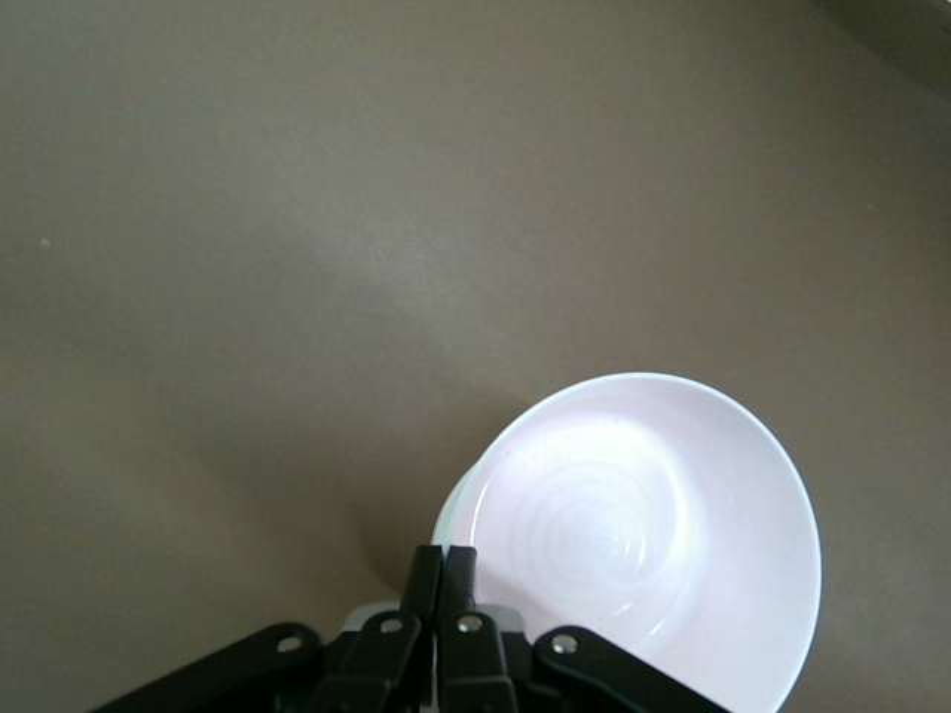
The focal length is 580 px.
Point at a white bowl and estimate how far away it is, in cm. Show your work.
Location: (453, 514)
Edges: (476, 462), (822, 585)
Apparent size = sqrt((822 - 476)**2 + (585 - 462)**2) = 367 px
True size ~ 10.5 cm
Distance from the camera = focal length * true size / apparent size = 580 * 10.5 / 367 = 16.6 cm
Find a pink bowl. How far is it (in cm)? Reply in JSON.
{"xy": [647, 535], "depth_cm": 20.0}
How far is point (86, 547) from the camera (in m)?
0.280
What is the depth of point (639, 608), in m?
0.199
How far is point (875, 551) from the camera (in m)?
0.333
